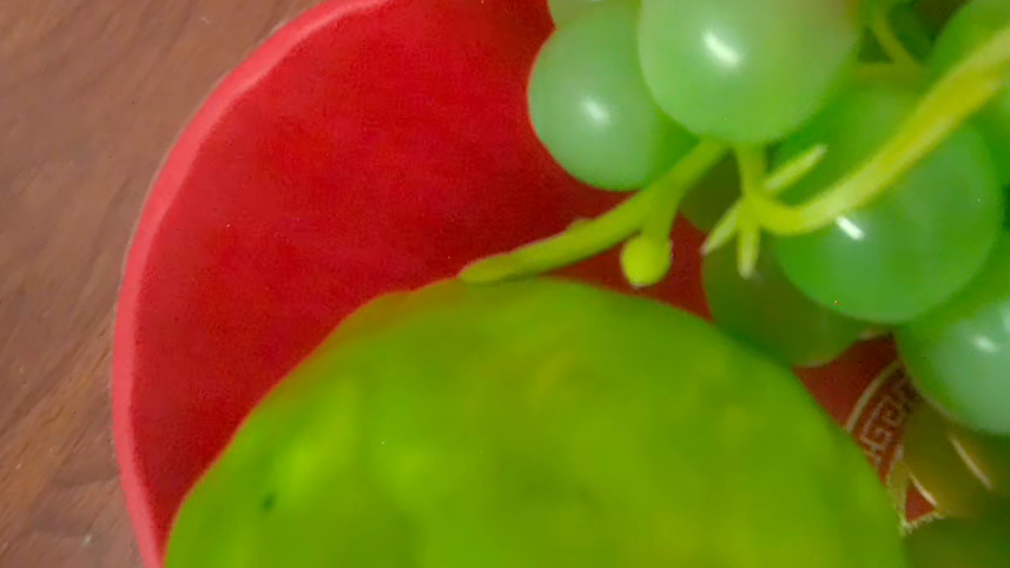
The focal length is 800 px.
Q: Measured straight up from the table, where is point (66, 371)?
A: 0.0 centimetres
